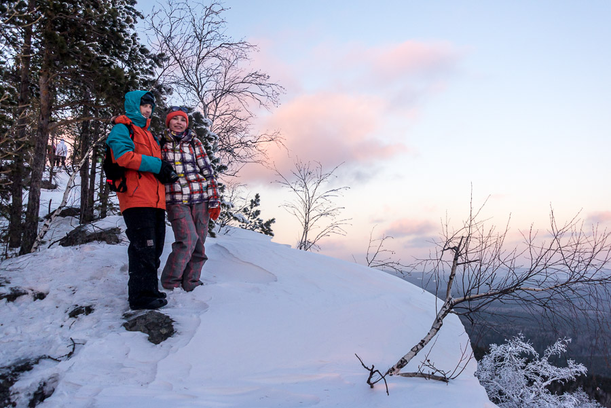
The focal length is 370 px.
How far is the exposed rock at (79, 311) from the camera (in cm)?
367.8
